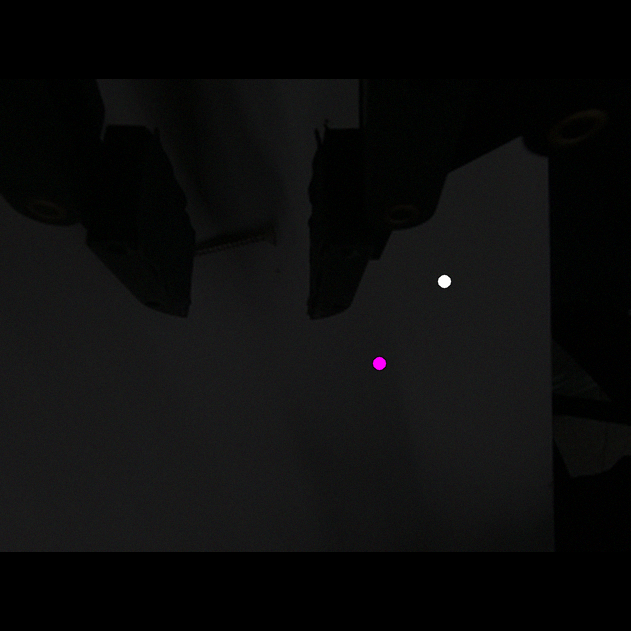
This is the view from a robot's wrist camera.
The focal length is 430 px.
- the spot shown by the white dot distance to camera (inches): 6
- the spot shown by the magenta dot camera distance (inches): 6
